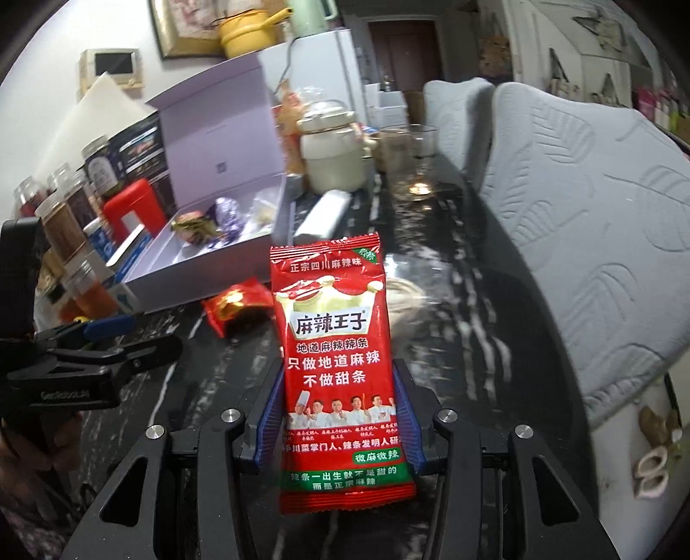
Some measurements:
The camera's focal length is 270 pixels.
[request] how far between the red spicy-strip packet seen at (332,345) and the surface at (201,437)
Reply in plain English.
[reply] 6.7 cm or so.
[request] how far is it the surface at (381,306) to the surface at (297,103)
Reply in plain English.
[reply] Close to 43.1 cm.
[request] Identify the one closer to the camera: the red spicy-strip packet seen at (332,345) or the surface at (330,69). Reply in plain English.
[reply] The red spicy-strip packet seen at (332,345), I think.
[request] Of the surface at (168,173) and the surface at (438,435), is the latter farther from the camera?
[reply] Nope
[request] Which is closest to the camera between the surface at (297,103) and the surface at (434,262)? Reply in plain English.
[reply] The surface at (434,262) is in front.
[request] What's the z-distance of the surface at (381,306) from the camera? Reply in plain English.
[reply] Maybe 12.1 cm.
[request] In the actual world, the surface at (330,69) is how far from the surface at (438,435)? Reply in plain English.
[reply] I'd say 114.6 cm.
